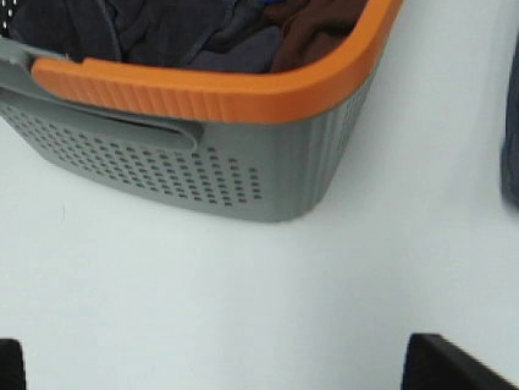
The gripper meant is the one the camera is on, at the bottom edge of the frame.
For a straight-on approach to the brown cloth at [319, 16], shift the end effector 70 millimetres right and 58 millimetres up.
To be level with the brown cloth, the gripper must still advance 289 millimetres.
